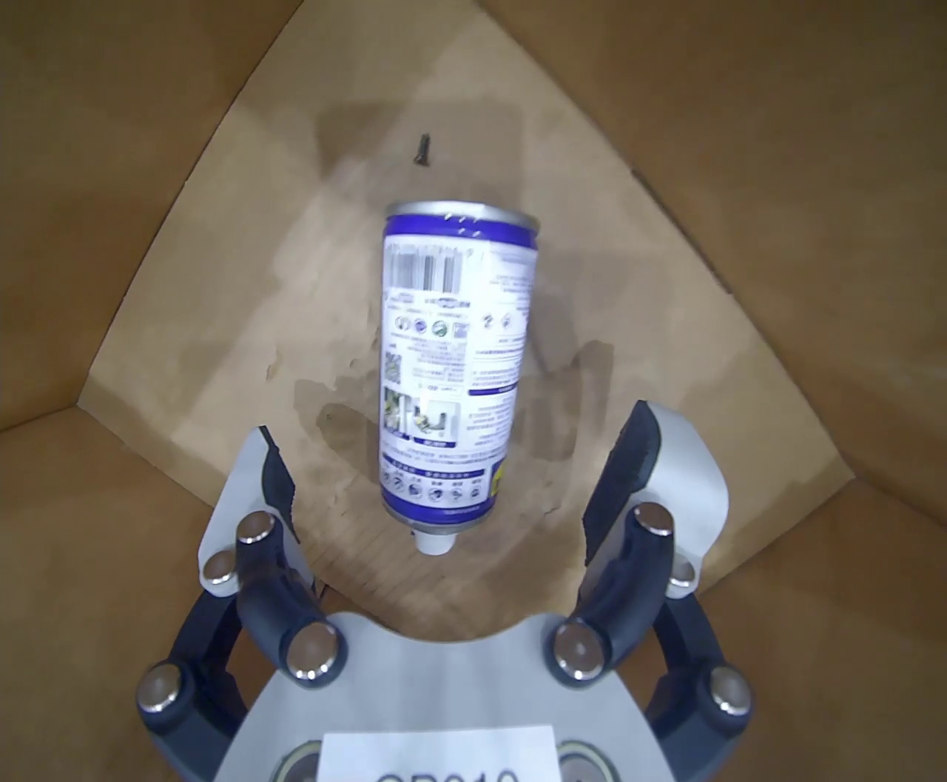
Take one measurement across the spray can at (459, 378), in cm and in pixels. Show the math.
Real size ≈ 4.0 cm
Endpoints: (381, 374), (518, 382)
Size in the image = √((518 − 381)² + (382 − 374)²) = 137 px
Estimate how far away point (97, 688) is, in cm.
9.7
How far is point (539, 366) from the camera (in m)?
0.145
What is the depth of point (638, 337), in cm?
14.0
